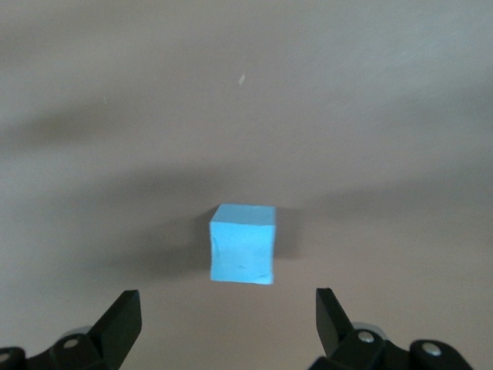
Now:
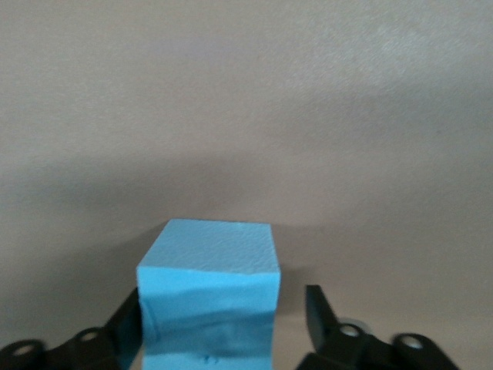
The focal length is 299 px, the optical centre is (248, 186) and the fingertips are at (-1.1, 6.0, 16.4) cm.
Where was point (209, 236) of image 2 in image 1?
[242, 211]
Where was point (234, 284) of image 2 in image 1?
[253, 230]
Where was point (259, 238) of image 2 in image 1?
[268, 212]
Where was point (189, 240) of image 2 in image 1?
[231, 212]
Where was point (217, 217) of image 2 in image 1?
[246, 202]
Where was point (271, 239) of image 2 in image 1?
[274, 213]
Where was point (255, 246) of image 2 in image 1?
[265, 215]
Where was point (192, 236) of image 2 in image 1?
[233, 210]
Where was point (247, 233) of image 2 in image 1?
[261, 210]
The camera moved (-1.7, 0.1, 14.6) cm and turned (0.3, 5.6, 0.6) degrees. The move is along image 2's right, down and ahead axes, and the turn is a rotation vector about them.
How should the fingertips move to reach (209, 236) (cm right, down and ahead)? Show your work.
Same point in image 1: (242, 211)
Lens distortion: small
With the camera's turn undone = (242, 211) rotated by (-0.3, -5.6, -0.6) degrees = (213, 213)
Disparity in y = 213 - 236 = -23 px
Pixels from centre = 213 - 186 = 27 px
Depth = (focal length * move down - pixels from centre * move ahead) / disparity = (299 * 0.1 - 27 * 14.6) / (-23) = (29.9 - 394.2) / (-23) = -364.3 / (-23) = 15.8 cm
Right of the camera = (x - centre x) * depth / focal length = (209 - 248) * 15.8 / 299 = -2.1 cm
Down from the camera = (y - centre y) * depth / focal length = (236 - 186) * 15.8 / 299 = 2.6 cm
Offset = (right, down, depth) - fingertips = (-2.1, 2.6, 15.8) - (-1.1, 6.0, 16.4) = (-1.0, -3.4, -0.6) cm
Would the fingertips close on that exact spot? no
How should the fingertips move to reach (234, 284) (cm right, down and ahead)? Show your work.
Same point in image 1: (253, 230)
Lens distortion: small
With the camera's turn undone = (253, 230) rotated by (-0.3, -5.6, -0.6) degrees = (224, 232)
Disparity in y = 232 - 284 = -52 px
Pixels from centre = 232 - 186 = 46 px
Depth = (focal length * move down - pixels from centre * move ahead) / disparity = (299 * 0.1 - 46 * 14.6) / (-52) = (29.9 - 671.6) / (-52) = -641.7 / (-52) = 12.3 cm
Right of the camera = (x - centre x) * depth / focal length = (234 - 248) * 12.3 / 299 = -0.6 cm
Down from the camera = (y - centre y) * depth / focal length = (284 - 186) * 12.3 / 299 = 4.0 cm
Offset = (right, down, depth) - fingertips = (-0.6, 4.0, 12.3) - (-1.1, 6.0, 16.4) = (0.5, -2.0, -4.1) cm
Would the fingertips close on that exact spot? no
